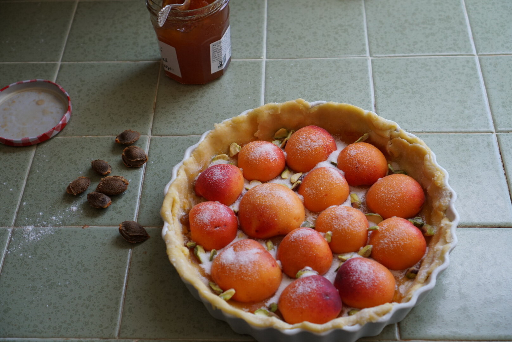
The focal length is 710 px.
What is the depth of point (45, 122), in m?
0.700
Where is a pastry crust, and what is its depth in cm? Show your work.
Position in the image: (349, 133)
Opposite edges: (165, 201), (445, 180)
Span in pixels = √((445 − 165)² + (201 − 180)²) = 281 px
Physical span ≈ 23.4 cm
Depth = focal length × physical span ÷ span in pixels = 710 × 23.4 ÷ 281 = 59.1 cm
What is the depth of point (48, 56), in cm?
75.8
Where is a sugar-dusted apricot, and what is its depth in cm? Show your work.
Position in the image: (246, 271)
Opposite edges: (215, 257), (278, 285)
Span in pixels = √((278 − 215)² + (285 − 257)²) = 69 px
Physical span ≈ 5.2 cm
Depth = focal length × physical span ÷ span in pixels = 710 × 5.2 ÷ 69 = 53.5 cm
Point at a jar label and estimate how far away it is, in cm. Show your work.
Position in the image: (220, 52)
Opposite edges: (212, 73), (229, 26)
Span in pixels = √((229 − 212)² + (73 − 26)²) = 50 px
Physical span ≈ 4.9 cm
Depth = focal length × physical span ÷ span in pixels = 710 × 4.9 ÷ 50 = 69.6 cm
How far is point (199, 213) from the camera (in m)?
0.560
